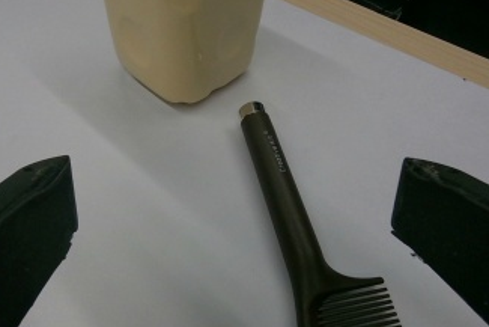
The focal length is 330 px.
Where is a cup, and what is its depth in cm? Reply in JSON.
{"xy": [185, 9], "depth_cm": 16.6}
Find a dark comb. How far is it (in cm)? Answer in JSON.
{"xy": [342, 302], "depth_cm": 14.0}
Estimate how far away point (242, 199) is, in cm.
18.6
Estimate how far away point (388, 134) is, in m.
0.220
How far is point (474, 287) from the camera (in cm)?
6.9
